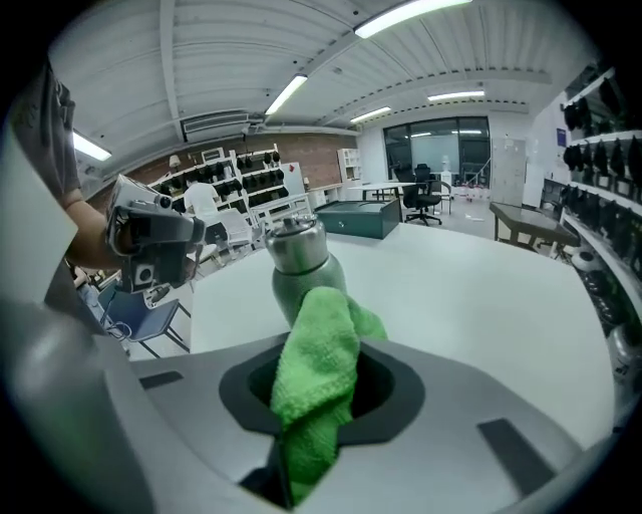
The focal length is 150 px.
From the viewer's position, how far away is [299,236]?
110 millimetres

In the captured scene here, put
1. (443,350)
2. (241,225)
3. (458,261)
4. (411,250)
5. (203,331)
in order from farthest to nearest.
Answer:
(241,225) → (411,250) → (458,261) → (203,331) → (443,350)

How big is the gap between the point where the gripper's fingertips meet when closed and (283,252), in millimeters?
62

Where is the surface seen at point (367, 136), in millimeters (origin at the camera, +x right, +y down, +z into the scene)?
(1548, -4352, 4492)

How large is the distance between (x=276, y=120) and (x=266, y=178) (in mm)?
1815

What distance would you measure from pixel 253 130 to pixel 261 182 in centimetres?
139.1

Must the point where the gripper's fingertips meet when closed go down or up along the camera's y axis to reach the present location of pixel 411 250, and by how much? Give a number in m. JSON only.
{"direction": "up", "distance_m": 0.067}

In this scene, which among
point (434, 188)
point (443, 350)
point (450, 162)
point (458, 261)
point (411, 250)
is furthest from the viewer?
point (450, 162)

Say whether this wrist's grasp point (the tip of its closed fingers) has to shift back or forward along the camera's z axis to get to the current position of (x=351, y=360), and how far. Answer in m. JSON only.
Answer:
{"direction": "back", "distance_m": 0.038}

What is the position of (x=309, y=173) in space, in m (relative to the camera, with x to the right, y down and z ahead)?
(-0.460, -2.554, 4.259)

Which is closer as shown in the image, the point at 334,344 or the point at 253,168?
the point at 334,344

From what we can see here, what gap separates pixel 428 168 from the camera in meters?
3.76

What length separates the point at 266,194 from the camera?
3218 mm

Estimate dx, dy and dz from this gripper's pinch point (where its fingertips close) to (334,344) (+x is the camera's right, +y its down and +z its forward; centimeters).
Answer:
(1.2, -1.0, -3.9)

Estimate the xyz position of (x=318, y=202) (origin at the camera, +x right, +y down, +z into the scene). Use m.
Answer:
(-0.184, -1.663, 4.447)

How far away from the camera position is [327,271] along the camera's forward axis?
0.13 meters

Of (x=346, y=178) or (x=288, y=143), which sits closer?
(x=288, y=143)

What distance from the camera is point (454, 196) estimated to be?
344.9cm

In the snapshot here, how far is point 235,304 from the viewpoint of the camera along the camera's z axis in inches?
10.08

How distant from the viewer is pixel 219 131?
2.27m

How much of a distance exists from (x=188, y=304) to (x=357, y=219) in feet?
7.77

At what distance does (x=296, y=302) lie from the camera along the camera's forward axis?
0.13 meters

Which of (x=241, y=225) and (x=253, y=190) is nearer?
(x=241, y=225)

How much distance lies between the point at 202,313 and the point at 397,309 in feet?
1.15

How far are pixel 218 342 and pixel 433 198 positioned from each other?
2.94m

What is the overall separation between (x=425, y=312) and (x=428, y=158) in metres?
5.74

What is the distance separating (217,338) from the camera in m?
0.19
